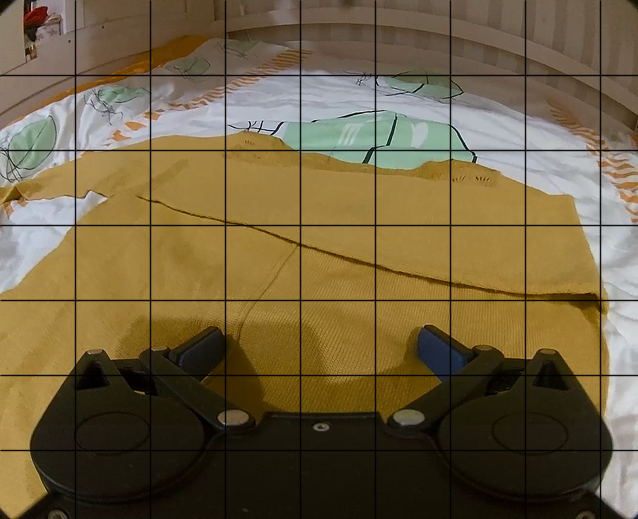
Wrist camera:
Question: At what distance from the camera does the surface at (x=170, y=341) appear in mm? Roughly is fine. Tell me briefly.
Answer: Approximately 126 millimetres.

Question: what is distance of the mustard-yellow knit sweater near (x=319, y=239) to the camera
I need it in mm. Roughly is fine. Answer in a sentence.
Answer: It's roughly 176 millimetres from the lens.

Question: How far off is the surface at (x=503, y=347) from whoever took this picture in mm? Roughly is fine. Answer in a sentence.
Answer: It's 116 millimetres away.

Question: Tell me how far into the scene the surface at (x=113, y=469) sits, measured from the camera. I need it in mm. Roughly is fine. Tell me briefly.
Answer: 34 millimetres, roughly.

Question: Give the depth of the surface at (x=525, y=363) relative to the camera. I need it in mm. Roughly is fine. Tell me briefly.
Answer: Somewhere near 75 millimetres.

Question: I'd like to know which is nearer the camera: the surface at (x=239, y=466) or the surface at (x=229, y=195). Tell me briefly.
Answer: Closer: the surface at (x=239, y=466)

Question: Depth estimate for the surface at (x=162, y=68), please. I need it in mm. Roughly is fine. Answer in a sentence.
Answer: It's 590 millimetres away.

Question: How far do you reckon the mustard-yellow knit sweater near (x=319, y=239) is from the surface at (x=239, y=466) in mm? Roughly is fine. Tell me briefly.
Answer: Around 143 millimetres.

